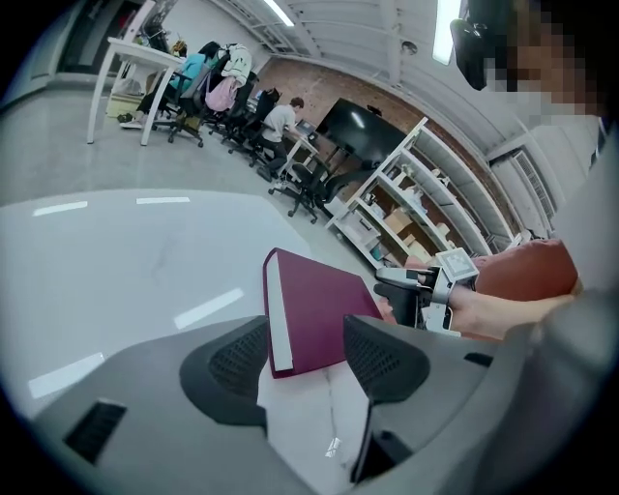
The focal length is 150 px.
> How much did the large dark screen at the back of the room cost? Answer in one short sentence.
The photo can't tell me what the screen cost.
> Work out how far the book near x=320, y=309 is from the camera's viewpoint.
0.18 meters
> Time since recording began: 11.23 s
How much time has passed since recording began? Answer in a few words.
11.23 seconds
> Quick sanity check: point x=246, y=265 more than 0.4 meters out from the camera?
Nope
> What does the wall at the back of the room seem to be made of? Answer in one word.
Brick
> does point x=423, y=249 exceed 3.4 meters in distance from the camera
Nope
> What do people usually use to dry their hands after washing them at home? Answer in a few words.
A hand towel
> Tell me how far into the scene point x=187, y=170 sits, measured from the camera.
0.94 meters
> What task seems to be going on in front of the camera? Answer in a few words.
Grasping a dark red book
